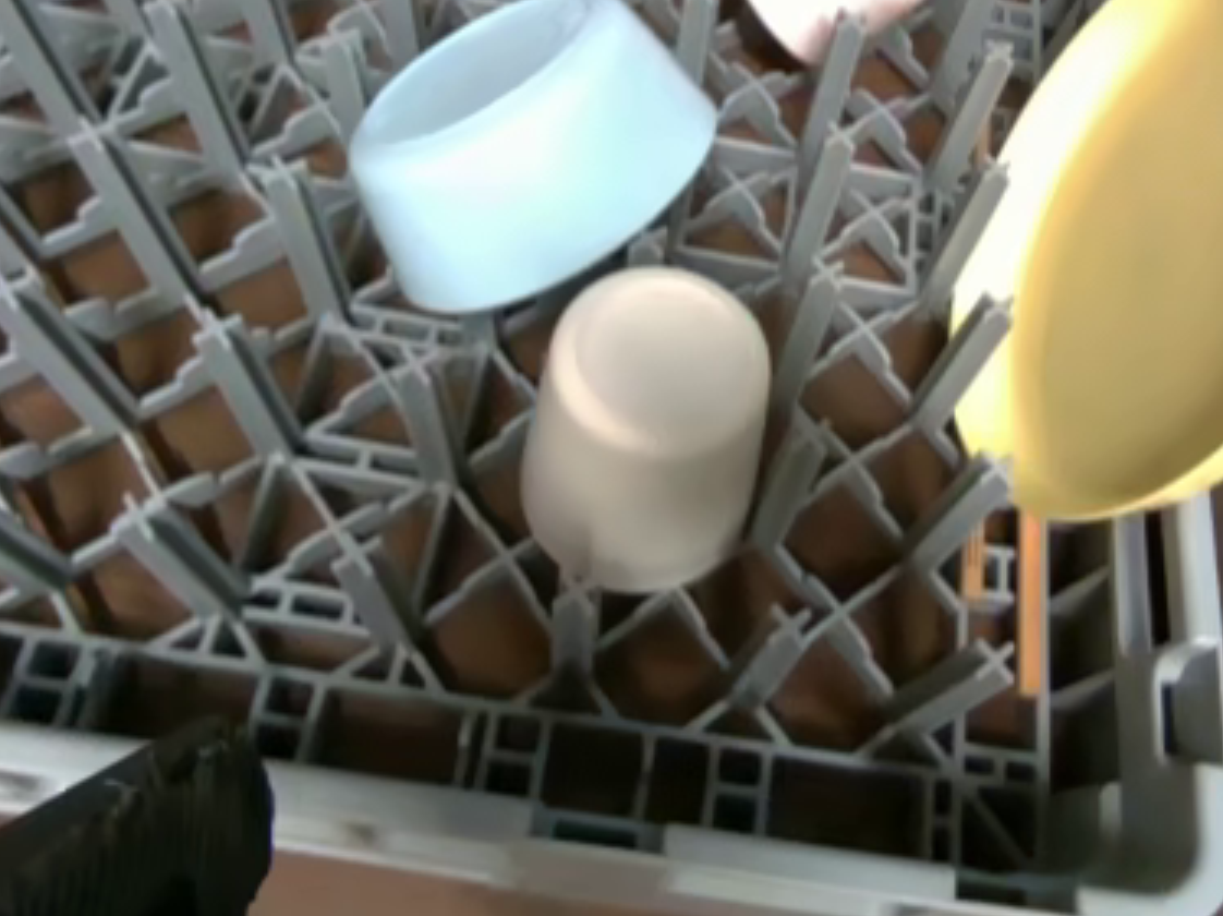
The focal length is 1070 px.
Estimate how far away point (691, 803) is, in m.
0.323
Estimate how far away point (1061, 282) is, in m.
0.375
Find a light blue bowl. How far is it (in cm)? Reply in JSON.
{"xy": [531, 142], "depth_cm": 29.0}
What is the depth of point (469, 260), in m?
0.303
